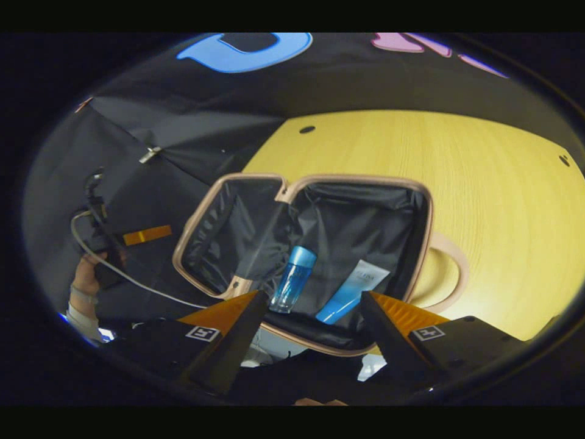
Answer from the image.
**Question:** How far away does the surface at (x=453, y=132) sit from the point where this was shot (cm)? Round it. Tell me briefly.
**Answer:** The depth of the surface at (x=453, y=132) is 29cm.

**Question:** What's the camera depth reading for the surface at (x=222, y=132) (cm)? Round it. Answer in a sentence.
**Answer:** The estimated depth of the surface at (x=222, y=132) from the camera is 61cm.

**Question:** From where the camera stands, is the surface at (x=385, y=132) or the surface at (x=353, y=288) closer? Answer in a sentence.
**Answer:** Looking at the surface at (x=385, y=132) and the surface at (x=353, y=288), what sits nearer the lens is the surface at (x=353, y=288).

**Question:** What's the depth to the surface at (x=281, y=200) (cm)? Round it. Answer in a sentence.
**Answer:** In camera coordinates, the surface at (x=281, y=200) has a depth of 32cm.

